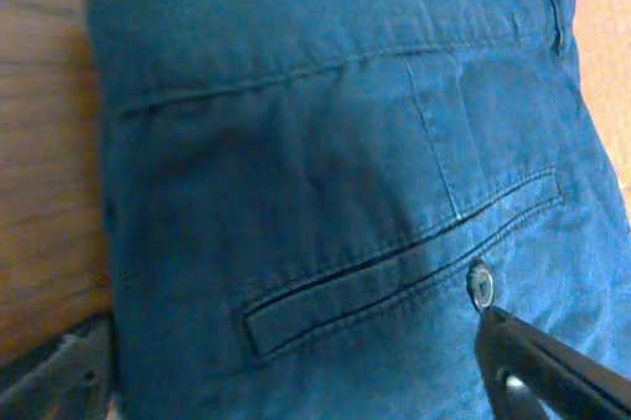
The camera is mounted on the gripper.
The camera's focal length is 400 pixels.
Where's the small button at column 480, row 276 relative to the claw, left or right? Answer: right
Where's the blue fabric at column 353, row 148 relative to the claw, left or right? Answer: right
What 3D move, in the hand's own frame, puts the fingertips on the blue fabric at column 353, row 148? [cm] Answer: right: 1.7cm, up: 3.6cm and forward: 3.6cm
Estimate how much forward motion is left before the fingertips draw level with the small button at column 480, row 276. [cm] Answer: approx. 3.0cm
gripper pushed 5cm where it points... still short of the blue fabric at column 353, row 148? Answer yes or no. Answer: no
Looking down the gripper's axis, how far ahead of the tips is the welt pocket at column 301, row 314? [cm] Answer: approx. 0.8cm
